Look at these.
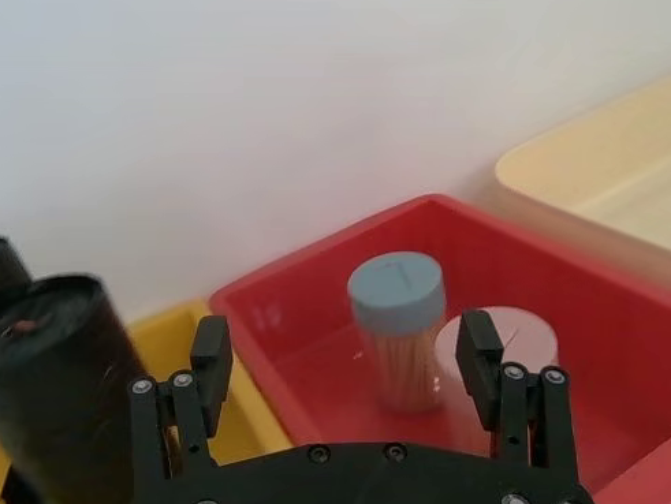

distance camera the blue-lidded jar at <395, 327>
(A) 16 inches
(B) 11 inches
B
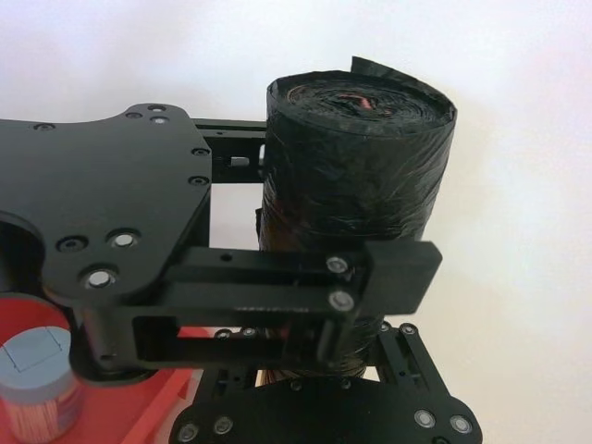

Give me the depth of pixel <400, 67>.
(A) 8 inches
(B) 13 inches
A
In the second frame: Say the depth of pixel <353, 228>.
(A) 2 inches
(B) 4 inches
B
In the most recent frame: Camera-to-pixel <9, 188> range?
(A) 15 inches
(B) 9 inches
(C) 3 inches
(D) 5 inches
C
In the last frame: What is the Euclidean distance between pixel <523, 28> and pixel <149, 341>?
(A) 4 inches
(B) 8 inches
B
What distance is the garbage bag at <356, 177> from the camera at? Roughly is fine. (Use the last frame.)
4 inches.
